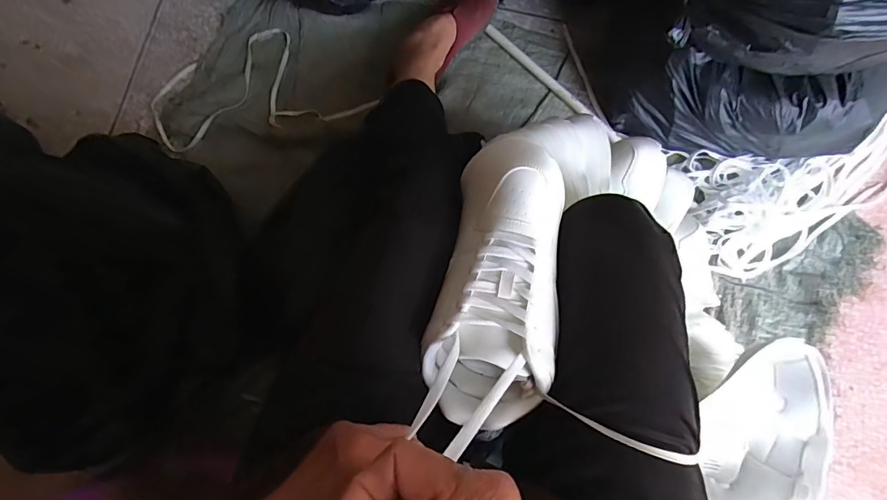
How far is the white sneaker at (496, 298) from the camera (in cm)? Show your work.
Edge pixels: (504, 139), (455, 461)
True size across the line of sight ≈ 28.6 cm
Size in pixels = √((504 − 455)² + (461 − 139)²) = 326 px
Focal length ≈ 460 px
Distance from the camera = focal length × true size / size in pixels = 460 × 28.6 / 326 = 40.4 cm
